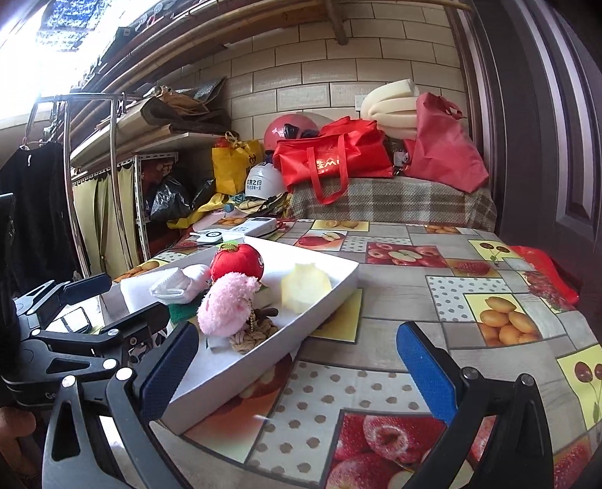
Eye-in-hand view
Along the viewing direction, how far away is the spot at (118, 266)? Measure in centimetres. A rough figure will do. Approximately 112 cm
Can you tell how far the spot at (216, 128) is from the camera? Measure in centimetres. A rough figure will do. Approximately 101 cm
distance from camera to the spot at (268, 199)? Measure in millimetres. Approximately 950 mm
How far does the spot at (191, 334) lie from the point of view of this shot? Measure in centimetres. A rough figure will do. Approximately 10 cm
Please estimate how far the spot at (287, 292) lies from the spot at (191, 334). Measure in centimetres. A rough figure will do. Approximately 18 cm
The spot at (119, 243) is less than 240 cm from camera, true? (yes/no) Yes
